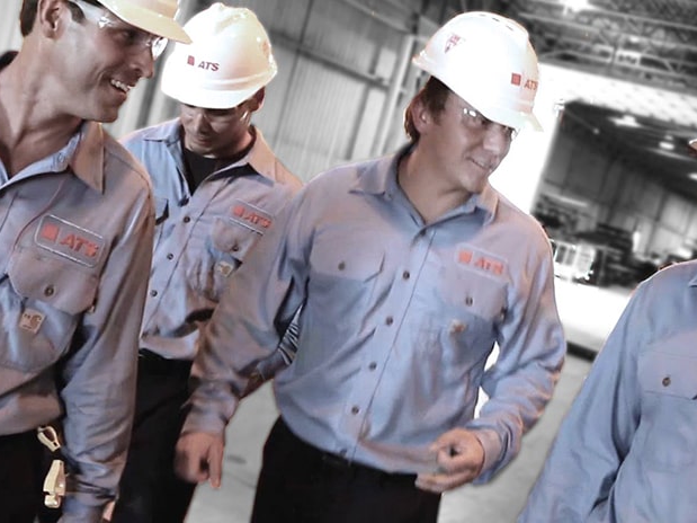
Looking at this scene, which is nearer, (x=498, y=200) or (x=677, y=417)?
(x=677, y=417)

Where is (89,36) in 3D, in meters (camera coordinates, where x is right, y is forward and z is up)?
(-0.54, 1.82, 0.47)

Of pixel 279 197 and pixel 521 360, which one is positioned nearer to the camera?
pixel 521 360

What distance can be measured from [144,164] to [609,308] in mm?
15088

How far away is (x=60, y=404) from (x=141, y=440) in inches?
36.8

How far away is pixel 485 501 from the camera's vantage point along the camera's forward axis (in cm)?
566

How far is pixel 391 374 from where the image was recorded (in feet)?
7.67

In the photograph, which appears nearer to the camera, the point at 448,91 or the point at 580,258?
the point at 448,91

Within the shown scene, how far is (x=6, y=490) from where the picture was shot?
2.01 meters

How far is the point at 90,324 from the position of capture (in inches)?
78.4

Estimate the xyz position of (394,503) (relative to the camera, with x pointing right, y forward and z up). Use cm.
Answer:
(12, 236, -65)

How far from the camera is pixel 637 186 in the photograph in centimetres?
3316

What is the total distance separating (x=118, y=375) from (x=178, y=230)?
43.7 inches

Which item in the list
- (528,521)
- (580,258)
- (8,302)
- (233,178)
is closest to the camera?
(8,302)

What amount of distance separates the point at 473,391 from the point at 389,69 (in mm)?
12115

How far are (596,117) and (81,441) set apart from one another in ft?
76.0

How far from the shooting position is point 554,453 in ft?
7.46

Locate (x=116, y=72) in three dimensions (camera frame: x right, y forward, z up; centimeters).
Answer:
(-50, 187, 41)

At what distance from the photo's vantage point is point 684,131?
20.1 m

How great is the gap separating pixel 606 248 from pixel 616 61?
229 inches

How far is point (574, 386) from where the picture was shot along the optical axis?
9.85m

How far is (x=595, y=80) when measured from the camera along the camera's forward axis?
15108 millimetres

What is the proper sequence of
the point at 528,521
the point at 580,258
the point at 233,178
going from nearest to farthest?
the point at 528,521
the point at 233,178
the point at 580,258
